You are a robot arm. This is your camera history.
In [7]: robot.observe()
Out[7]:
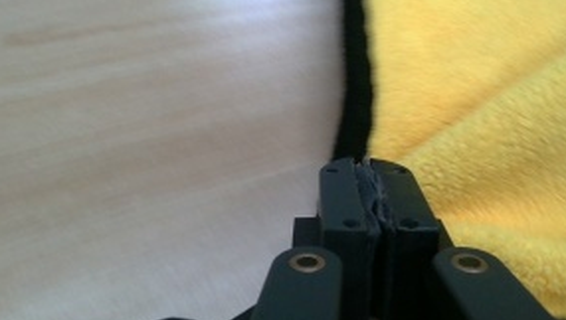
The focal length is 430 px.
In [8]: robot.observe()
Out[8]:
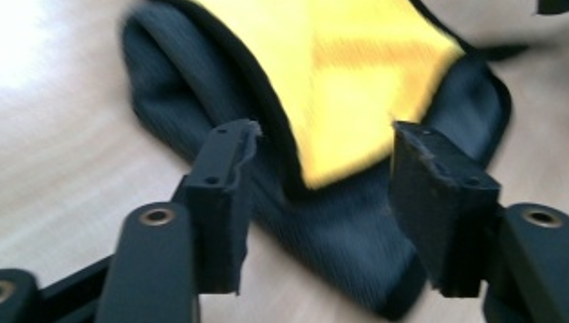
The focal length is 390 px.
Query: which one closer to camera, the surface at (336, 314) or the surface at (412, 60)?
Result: In this photo, of the surface at (336, 314) and the surface at (412, 60), the one closer to the camera is the surface at (336, 314).
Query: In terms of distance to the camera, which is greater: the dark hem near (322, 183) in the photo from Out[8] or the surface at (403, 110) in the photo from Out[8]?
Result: Comparing the dark hem near (322, 183) in the photo from Out[8] with the surface at (403, 110) in the photo from Out[8], the object at greater depth is the surface at (403, 110) in the photo from Out[8].
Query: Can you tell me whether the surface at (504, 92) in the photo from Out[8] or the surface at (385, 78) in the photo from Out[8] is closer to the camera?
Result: Of the surface at (504, 92) in the photo from Out[8] and the surface at (385, 78) in the photo from Out[8], the shallower in depth is the surface at (385, 78) in the photo from Out[8].
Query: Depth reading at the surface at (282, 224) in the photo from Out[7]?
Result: The surface at (282, 224) in the photo from Out[7] is at a depth of 11.6 cm.
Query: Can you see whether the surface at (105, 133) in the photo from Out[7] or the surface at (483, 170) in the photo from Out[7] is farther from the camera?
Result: Between the surface at (483, 170) in the photo from Out[7] and the surface at (105, 133) in the photo from Out[7], the one that lies farther from the camera is the surface at (105, 133) in the photo from Out[7].
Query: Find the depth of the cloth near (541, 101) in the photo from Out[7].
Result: As far as I can tell, the cloth near (541, 101) in the photo from Out[7] is 11.3 cm from the camera.
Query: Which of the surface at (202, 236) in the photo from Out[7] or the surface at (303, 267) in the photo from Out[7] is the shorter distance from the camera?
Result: Of the surface at (303, 267) in the photo from Out[7] and the surface at (202, 236) in the photo from Out[7], the one nearer the lens is the surface at (303, 267) in the photo from Out[7].
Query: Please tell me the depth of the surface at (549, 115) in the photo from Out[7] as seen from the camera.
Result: Relative to the camera, the surface at (549, 115) in the photo from Out[7] sits at a depth of 11.1 cm.
